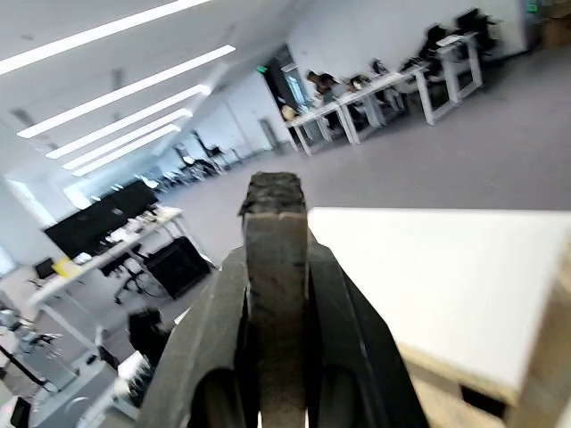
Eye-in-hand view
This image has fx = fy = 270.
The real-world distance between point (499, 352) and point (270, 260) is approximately 14.3 in.
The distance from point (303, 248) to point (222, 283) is 1.0 in.
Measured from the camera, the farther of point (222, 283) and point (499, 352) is point (499, 352).
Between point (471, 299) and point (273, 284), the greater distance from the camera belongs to point (471, 299).
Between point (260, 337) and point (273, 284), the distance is 0.5 in.
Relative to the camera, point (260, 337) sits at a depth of 2.5 in.
